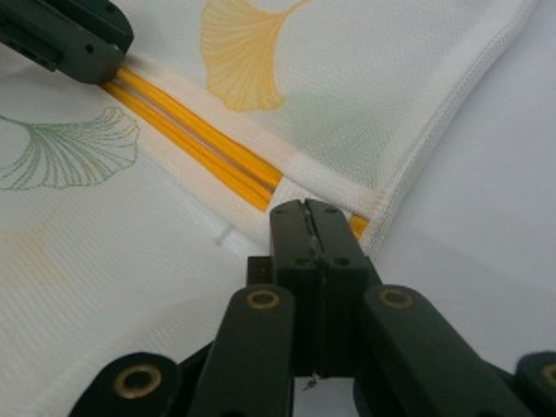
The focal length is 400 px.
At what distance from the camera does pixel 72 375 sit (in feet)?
0.32

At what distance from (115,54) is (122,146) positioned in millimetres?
36

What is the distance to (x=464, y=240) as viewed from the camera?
98 millimetres

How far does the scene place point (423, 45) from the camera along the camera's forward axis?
12.0 cm

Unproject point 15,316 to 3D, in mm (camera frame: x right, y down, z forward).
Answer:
(-71, 29, 107)

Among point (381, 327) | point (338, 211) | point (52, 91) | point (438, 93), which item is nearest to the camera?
point (381, 327)

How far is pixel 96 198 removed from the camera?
12.0 cm

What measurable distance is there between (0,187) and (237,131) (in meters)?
0.09

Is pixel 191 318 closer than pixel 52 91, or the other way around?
pixel 191 318

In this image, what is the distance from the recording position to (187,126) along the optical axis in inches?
5.21

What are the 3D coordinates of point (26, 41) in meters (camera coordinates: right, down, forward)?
(-0.084, -0.056, 0.132)

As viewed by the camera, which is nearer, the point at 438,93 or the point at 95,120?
the point at 438,93

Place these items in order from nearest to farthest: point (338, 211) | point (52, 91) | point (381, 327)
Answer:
1. point (381, 327)
2. point (338, 211)
3. point (52, 91)

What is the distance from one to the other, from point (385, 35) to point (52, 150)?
4.57 inches

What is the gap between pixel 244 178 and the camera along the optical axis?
0.11m

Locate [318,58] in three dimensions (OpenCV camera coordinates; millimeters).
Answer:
(13, -47, 127)

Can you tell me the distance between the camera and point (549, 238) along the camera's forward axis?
0.09 m

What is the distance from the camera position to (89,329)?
3.95 inches

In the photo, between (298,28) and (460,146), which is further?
(298,28)

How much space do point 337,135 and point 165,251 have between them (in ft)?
0.19

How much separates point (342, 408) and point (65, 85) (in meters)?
0.15

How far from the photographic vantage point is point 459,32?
11.8cm

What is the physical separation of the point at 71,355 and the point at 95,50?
0.323 ft
